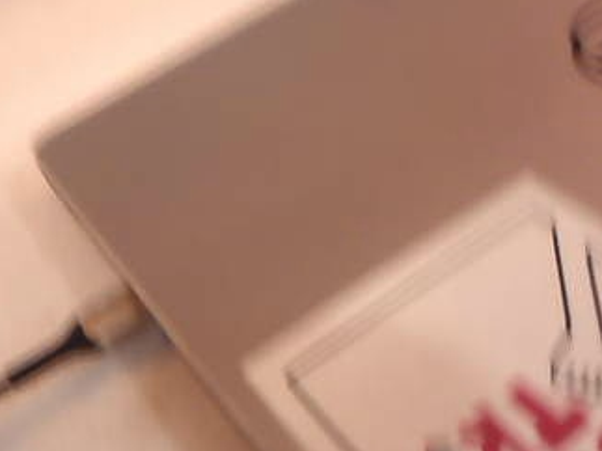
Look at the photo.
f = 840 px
**What's the z-distance of the white-and-red sticker at pixel (563,444) from the camera?
[1] 51.9 cm [2] 10.3 cm [3] 17.7 cm [4] 30.3 cm**
[3]

**Tell me the distance between the camera and the pale connector at pixel (110,315).
[1] 33.1 cm [2] 23.0 cm**
[2]

**Compared with pixel (340,60), is pixel (435,444) farther from the camera?
[1] Yes [2] No**
[2]

**What distance is pixel (127,317) from the camera at?
[1] 38.3 cm [2] 23.0 cm [3] 13.8 cm**
[2]

**Which is closer to where the photo was taken from, pixel (306,125) or pixel (10,107)?
[1] pixel (306,125) [2] pixel (10,107)**
[1]

**please estimate depth for pixel (200,412)
[1] 11.7 cm [2] 6.2 cm [3] 22.0 cm**
[3]

**I'm wondering how far the pale connector at pixel (110,315) is from the white-and-red sticker at pixel (563,444).
[1] 11.9 cm [2] 5.6 cm**
[1]

**How far does pixel (273,211) lie from the point of view of this shot?
[1] 12.1 cm [2] 23.7 cm [3] 46.2 cm [4] 6.2 cm**
[2]

